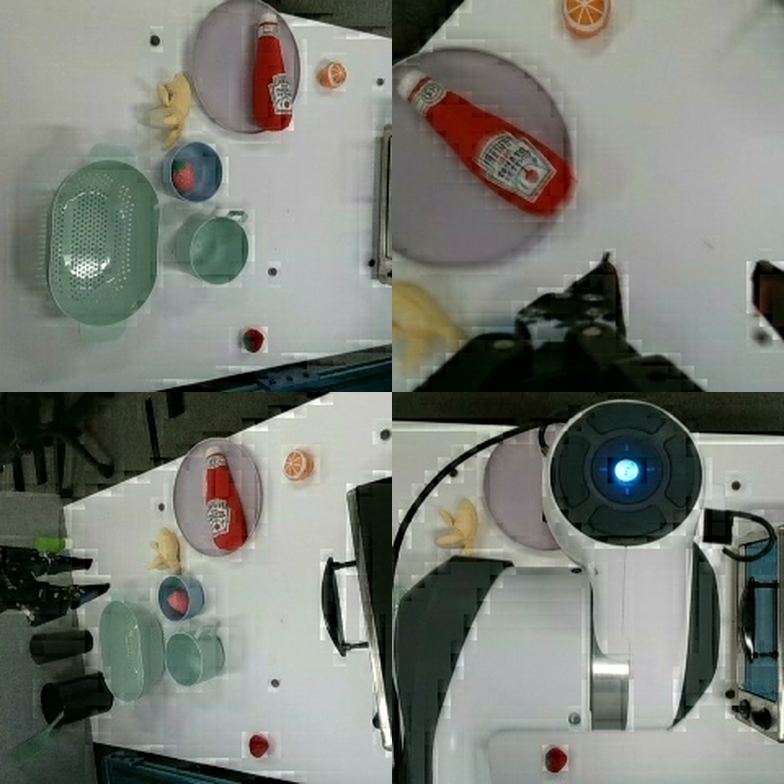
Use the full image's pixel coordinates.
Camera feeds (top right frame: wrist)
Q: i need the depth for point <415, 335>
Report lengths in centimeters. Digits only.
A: 54.6
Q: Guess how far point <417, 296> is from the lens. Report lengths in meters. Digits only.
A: 0.547
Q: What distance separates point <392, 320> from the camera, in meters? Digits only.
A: 0.549
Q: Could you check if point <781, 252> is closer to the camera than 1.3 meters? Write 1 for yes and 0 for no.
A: 1
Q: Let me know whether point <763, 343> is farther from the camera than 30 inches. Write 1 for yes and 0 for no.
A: 0
